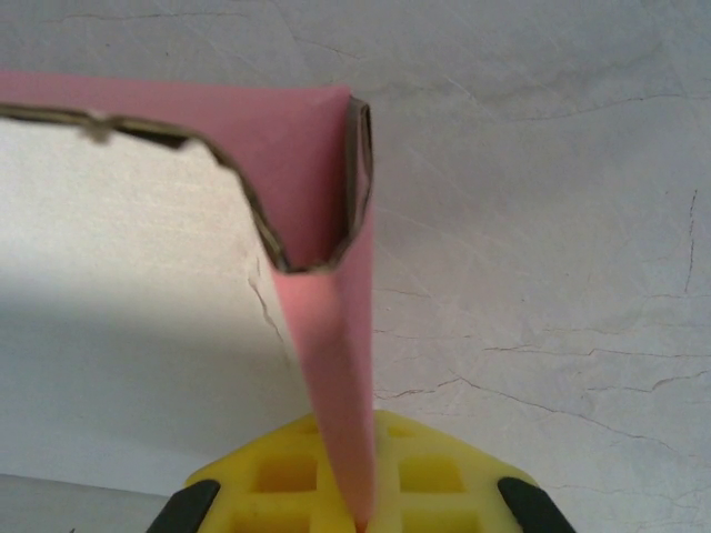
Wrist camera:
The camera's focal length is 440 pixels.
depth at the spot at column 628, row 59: 0.191 m
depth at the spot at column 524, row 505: 0.057 m
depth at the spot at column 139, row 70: 0.163 m
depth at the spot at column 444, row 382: 0.180 m
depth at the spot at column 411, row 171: 0.178 m
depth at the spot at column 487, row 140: 0.182 m
